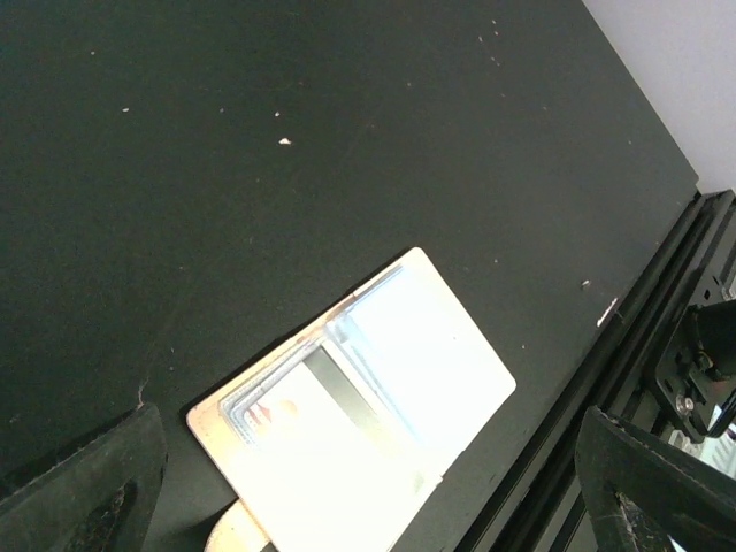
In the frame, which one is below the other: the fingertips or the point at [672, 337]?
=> the fingertips
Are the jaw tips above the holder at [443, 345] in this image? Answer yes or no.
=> no
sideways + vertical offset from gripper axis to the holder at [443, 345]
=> 3.9 cm to the right and 7.3 cm down
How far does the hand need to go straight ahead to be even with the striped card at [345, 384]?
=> 10.2 cm
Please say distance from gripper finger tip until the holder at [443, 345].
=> 16.5 cm
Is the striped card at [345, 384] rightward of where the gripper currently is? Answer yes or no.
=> no
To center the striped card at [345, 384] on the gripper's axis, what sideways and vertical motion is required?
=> 1.4 cm to the left and 6.8 cm down
